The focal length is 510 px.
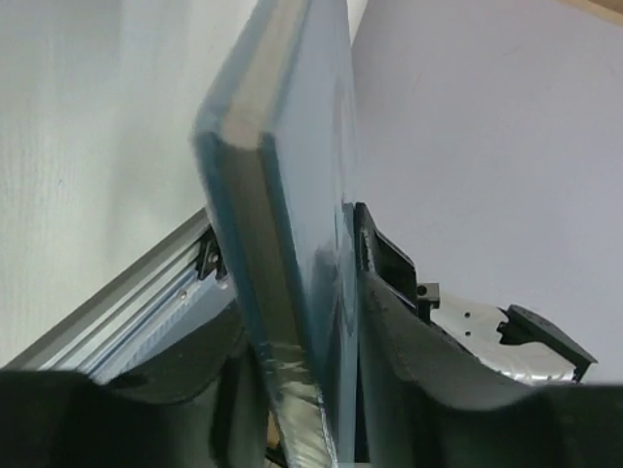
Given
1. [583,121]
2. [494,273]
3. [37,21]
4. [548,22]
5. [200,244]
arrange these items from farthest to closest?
[494,273] > [583,121] > [548,22] > [200,244] > [37,21]

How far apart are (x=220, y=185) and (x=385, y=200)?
2.842 ft

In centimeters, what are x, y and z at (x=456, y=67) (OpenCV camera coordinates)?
(21.7, -24.9, 74.9)

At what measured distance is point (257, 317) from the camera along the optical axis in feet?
0.290

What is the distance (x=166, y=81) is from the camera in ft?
1.117

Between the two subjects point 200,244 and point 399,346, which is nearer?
point 399,346

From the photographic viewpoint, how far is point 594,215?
79.3 cm

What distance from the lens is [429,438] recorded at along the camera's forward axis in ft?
0.165

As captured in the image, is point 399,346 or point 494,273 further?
point 494,273

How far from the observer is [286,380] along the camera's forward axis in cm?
10.0

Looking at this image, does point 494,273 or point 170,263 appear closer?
point 170,263

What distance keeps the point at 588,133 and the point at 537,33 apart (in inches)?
6.54

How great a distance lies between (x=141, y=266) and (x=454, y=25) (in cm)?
55.3

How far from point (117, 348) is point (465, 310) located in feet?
1.205

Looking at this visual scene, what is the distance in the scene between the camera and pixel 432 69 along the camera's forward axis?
0.764 metres

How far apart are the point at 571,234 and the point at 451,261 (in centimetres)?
20.9

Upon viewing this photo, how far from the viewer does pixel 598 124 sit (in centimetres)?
71.9

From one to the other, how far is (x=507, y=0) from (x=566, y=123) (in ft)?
0.645

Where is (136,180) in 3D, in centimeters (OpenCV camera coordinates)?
(-12.8, -3.9, 37.0)

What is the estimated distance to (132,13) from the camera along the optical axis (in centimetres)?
27.6

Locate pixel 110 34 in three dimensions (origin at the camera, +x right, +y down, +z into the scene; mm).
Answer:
(-108, -107, 268)

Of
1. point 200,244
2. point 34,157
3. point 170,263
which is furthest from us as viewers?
point 200,244

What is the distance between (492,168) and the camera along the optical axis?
0.814 m
